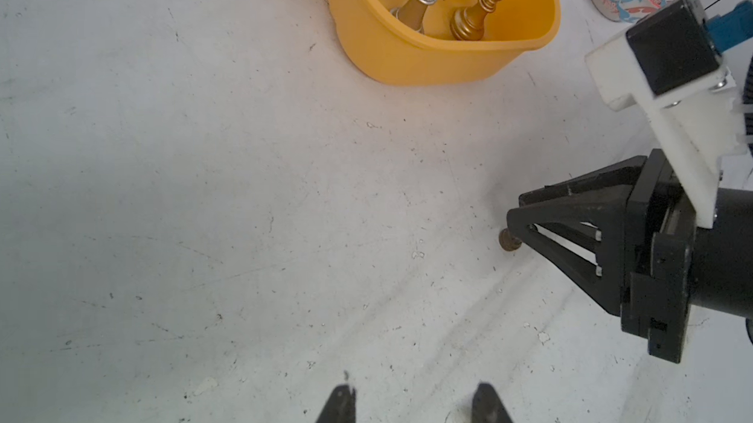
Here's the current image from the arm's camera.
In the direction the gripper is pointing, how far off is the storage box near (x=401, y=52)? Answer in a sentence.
In the gripper's forward direction, the gap from the tips to the storage box near (x=401, y=52) measures 178 millimeters.
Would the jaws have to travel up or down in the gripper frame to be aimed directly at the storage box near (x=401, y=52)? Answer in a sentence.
For pointing at the storage box near (x=401, y=52), the required vertical shift in the gripper's own frame is up.
